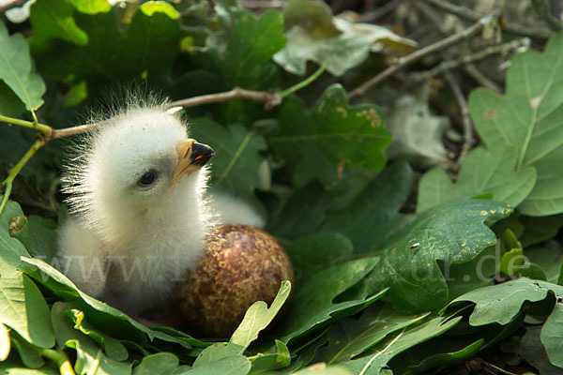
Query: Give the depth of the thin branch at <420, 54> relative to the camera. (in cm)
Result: 37.5 cm.
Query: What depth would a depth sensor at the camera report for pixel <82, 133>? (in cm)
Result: 29.1 cm.
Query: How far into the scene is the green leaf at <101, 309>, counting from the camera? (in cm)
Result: 25.0 cm.
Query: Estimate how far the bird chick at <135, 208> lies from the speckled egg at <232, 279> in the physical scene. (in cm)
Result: 4.4 cm.
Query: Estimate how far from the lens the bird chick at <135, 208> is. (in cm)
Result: 28.8 cm.
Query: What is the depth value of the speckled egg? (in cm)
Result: 28.2 cm.
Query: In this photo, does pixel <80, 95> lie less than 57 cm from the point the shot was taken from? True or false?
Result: True.
